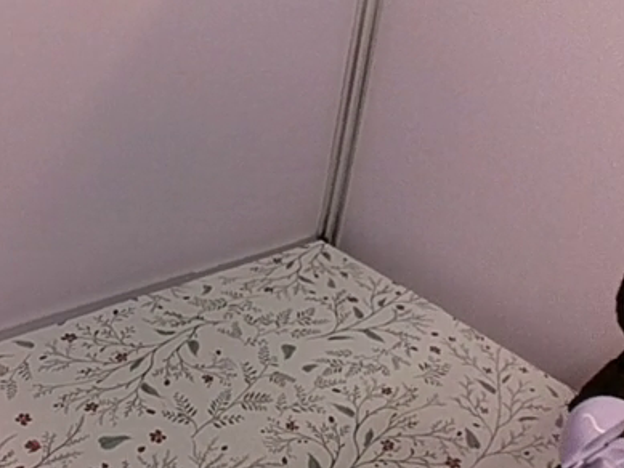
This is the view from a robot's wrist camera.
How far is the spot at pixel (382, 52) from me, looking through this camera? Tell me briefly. Around 89 cm.
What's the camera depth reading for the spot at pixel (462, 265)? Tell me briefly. Maybe 86 cm.
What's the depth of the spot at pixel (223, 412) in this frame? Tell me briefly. Maybe 55 cm.
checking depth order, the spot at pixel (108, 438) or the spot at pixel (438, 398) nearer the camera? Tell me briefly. It's the spot at pixel (108, 438).
